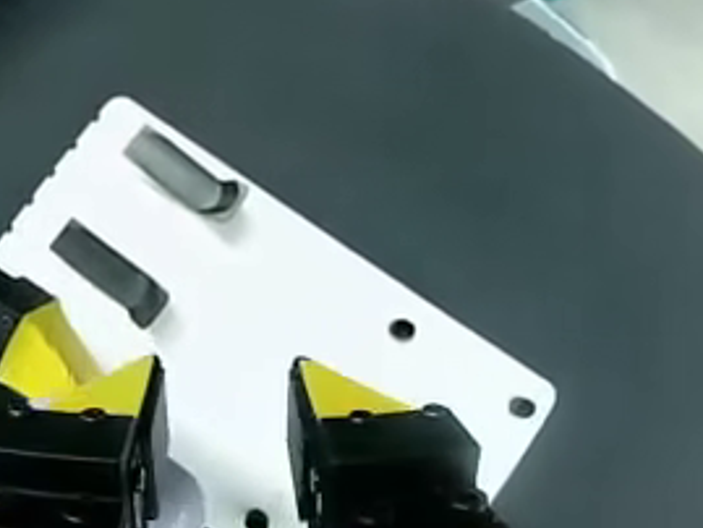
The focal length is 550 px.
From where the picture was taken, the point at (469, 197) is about 30.3 cm away.
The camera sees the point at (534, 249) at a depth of 30.4 cm.
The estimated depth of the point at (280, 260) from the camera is 27.8 cm.
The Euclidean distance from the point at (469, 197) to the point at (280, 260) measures 11.0 cm.
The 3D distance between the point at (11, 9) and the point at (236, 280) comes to 23.9 cm.
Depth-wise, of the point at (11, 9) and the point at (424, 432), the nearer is the point at (424, 432).
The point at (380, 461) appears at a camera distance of 8.6 cm.
